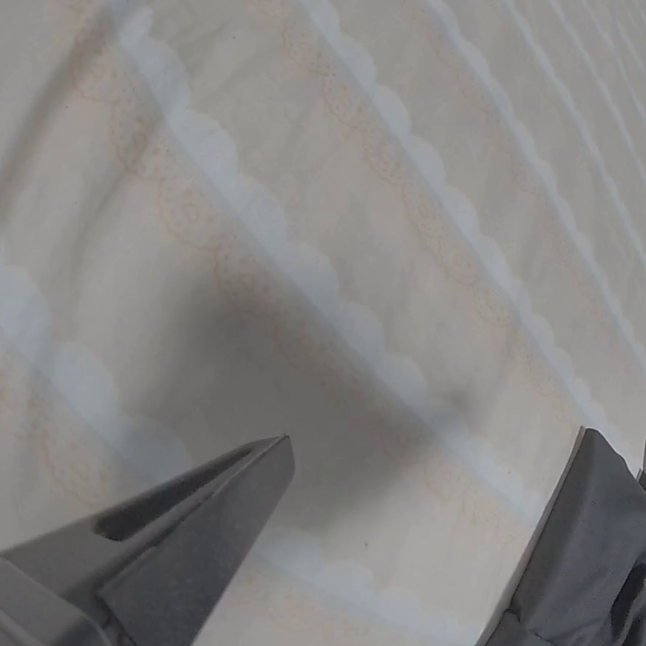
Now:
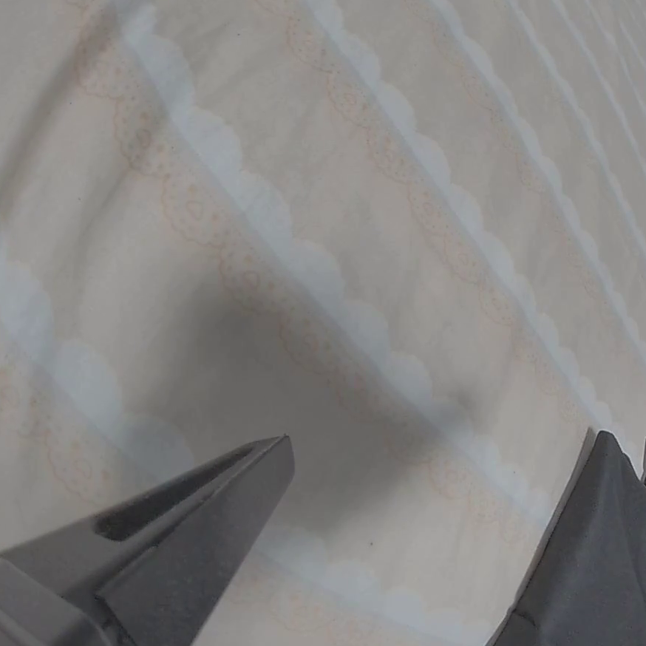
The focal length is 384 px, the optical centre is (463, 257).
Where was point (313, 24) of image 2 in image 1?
[309, 26]
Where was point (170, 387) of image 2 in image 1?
[166, 389]
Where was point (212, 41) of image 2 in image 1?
[208, 44]
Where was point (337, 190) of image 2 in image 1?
[332, 193]
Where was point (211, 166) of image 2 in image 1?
[206, 169]
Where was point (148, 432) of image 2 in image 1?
[145, 433]
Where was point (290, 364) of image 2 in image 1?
[285, 365]
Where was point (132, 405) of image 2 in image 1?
[129, 406]
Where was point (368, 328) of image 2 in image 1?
[363, 330]
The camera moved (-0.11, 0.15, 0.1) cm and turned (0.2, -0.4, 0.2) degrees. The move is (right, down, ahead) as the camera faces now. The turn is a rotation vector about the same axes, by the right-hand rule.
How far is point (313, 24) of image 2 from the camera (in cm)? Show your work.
In image 1: (309, 26)
Lens distortion: too large to triangulate
Depth ≈ 14.1 cm
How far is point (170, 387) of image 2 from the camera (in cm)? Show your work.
In image 1: (166, 389)
Lens distortion: too large to triangulate
Depth ≈ 9.3 cm
